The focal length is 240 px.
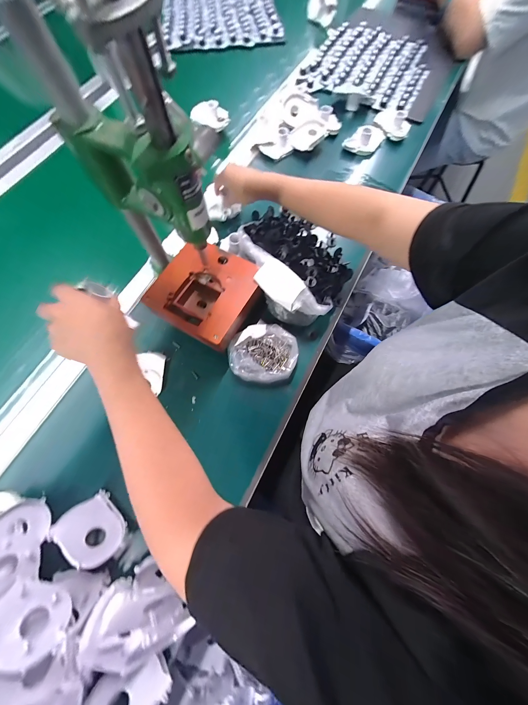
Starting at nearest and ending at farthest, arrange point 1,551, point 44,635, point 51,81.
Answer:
1. point 51,81
2. point 44,635
3. point 1,551

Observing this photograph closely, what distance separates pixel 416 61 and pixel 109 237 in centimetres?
94.7

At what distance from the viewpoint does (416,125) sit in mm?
604

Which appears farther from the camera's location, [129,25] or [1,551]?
[1,551]

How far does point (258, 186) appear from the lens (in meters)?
0.414

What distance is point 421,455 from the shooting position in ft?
0.594

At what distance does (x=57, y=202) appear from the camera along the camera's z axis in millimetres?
551

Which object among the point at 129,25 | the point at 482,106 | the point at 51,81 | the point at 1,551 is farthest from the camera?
the point at 482,106

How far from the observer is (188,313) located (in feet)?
1.278

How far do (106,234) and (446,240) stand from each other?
0.728 metres

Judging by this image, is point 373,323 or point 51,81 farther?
point 373,323

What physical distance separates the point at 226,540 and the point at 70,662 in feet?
0.873

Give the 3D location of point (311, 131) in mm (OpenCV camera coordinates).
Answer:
(114, -521, 573)

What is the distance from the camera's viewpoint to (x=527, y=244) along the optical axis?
0.690 ft

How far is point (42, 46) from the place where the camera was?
0.617 ft

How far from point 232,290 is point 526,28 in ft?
3.244

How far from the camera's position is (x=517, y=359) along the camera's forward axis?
188mm

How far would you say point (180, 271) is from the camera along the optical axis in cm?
41.7

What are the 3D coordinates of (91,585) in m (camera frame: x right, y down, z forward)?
(-0.228, 0.309, 0.321)

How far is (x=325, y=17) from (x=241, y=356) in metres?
1.093

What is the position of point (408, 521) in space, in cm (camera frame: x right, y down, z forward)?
(10.1, 11.8, 16.9)

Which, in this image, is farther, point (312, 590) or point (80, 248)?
point (80, 248)

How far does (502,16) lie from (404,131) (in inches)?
13.88
